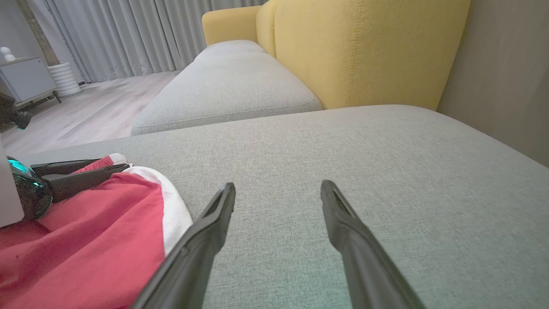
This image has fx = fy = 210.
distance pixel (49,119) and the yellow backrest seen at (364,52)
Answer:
About 264.9 centimeters.
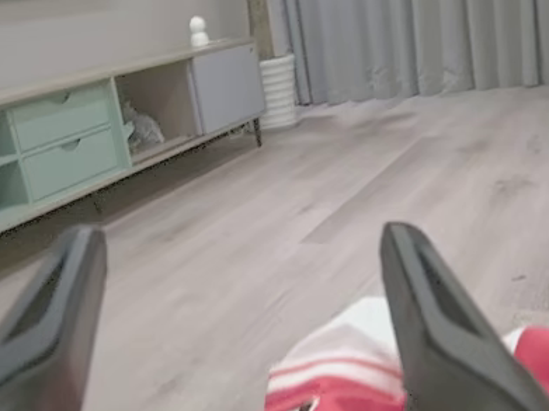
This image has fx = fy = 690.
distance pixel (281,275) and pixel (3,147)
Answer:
About 92.4 centimeters.
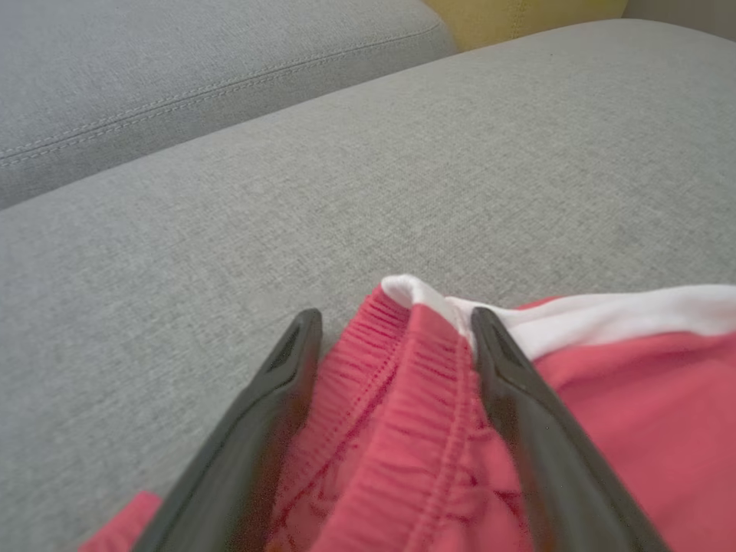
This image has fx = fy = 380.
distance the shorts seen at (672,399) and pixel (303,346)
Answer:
About 9.2 centimeters.
